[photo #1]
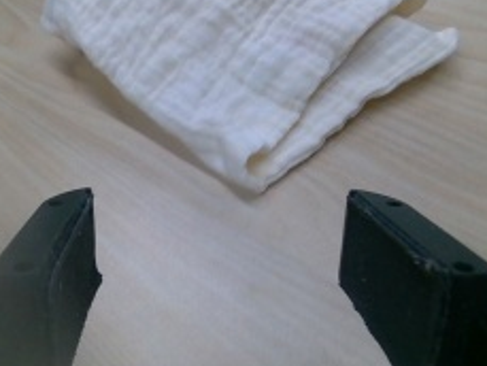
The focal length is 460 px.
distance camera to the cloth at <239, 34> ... 8 in
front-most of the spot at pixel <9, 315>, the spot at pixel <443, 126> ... the spot at pixel <9, 315>
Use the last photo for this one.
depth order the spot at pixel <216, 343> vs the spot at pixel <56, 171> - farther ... the spot at pixel <56, 171>
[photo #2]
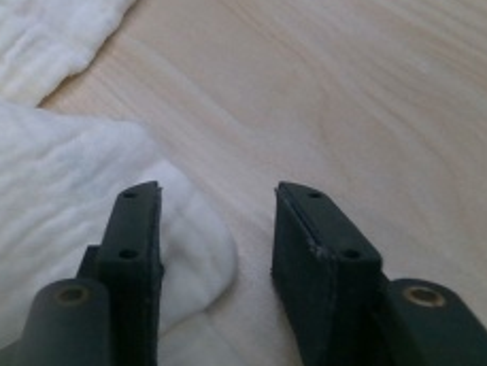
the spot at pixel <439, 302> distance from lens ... 3 in
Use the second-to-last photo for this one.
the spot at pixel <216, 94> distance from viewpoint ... 8 in
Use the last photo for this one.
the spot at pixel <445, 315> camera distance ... 3 in
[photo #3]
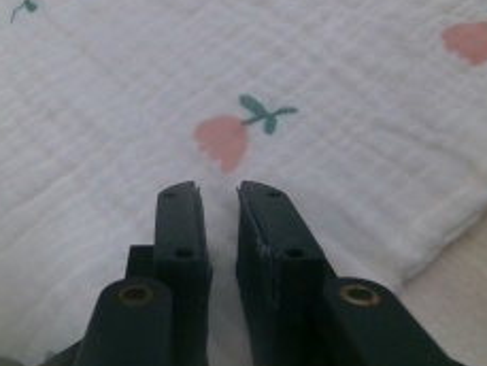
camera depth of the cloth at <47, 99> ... 6 in
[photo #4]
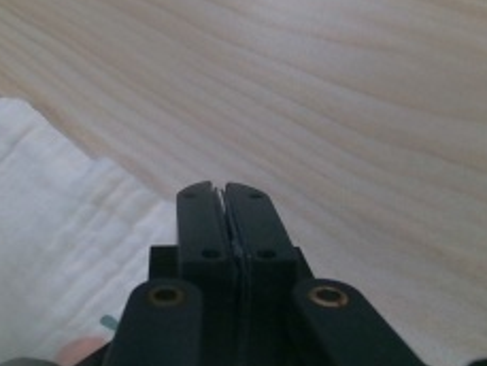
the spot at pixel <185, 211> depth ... 4 in
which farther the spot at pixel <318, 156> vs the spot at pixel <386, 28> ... the spot at pixel <386, 28>
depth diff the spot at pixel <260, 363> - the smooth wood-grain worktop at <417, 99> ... -3 in
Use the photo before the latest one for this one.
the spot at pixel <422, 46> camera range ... 5 in
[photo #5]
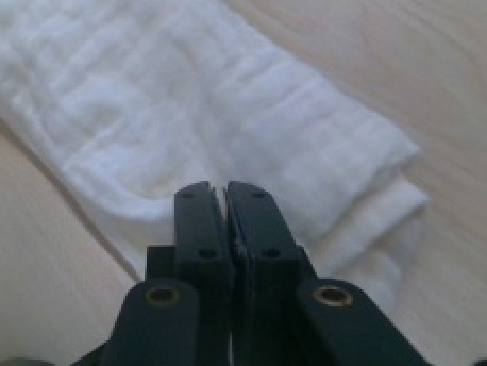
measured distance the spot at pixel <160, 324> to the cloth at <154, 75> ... 3 in
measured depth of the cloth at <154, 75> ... 5 in
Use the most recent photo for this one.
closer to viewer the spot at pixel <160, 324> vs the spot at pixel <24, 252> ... the spot at pixel <160, 324>
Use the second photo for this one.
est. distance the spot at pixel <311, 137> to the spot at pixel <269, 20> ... 2 in
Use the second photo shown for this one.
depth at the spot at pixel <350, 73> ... 6 in
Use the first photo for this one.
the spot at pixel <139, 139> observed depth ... 9 in
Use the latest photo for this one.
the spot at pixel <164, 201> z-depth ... 4 in
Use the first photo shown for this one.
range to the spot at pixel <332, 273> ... 7 in
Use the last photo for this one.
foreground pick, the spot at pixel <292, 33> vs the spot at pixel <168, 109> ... the spot at pixel <168, 109>
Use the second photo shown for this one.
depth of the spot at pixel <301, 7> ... 6 in
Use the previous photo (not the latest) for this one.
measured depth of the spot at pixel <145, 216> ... 6 in
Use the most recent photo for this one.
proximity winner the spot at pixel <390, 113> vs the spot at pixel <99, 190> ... the spot at pixel <99, 190>
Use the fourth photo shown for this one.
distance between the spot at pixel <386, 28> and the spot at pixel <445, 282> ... 4 in
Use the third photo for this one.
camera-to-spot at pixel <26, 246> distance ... 4 in
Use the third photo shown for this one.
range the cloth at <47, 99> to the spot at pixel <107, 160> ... 2 in
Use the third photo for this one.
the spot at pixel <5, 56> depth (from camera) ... 6 in
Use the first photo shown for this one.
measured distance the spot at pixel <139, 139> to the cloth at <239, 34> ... 3 in
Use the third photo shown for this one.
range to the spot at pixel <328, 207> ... 5 in
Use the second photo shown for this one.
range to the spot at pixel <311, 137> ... 5 in
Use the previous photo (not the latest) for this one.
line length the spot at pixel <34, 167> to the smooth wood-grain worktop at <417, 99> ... 5 in
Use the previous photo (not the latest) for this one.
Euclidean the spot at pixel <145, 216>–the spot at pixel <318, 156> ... 2 in
